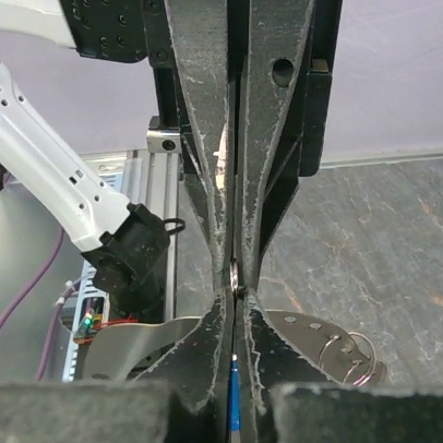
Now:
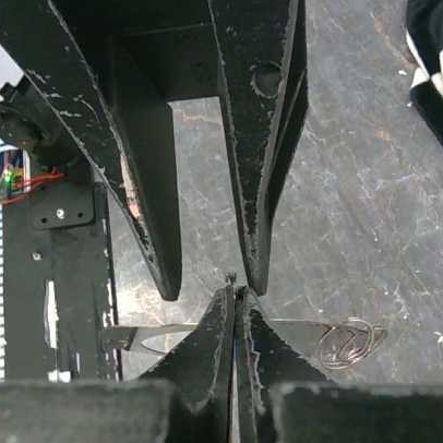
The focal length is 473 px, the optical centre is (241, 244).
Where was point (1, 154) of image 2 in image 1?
[85, 300]
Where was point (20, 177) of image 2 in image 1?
[98, 321]
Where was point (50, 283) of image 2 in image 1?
hidden
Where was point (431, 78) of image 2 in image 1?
out of view
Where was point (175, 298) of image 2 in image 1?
hidden
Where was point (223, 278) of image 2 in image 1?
hidden
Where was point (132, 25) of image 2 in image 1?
moved
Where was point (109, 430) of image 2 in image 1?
on the gripper
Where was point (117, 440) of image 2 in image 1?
on the gripper
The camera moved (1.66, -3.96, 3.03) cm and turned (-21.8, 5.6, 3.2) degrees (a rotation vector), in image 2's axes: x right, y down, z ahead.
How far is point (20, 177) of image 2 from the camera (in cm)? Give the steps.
Same point in image 1: (98, 321)
Lens distortion: small
With the camera's turn undone = (98, 321) rotated by (21.8, -5.6, -3.2) degrees = (44, 148)
Parallax in y = 148 − 177 = -29 px
Pixels from centre = 148 − 244 = -96 px
Depth = (focal length × move down − pixels from centre × move ahead) / parallax = (473 × (-3.96) − (-96) × 3.03) / (-29) = (-1873.08 − (-290.88)) / (-29) = -1582.2 / (-29) = 54.6 cm
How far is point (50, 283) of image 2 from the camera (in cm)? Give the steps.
Same point in image 1: hidden, so can't triangulate
Depth by eye ≈ 50.3 cm
